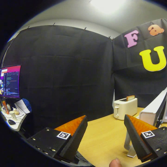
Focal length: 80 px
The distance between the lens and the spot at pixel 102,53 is 98.6 cm.
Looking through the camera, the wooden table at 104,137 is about 29.2 cm away.
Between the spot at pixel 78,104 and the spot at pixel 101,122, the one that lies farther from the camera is the spot at pixel 78,104.
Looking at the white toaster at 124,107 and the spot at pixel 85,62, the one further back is the spot at pixel 85,62.
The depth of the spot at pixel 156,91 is 45.4 cm.
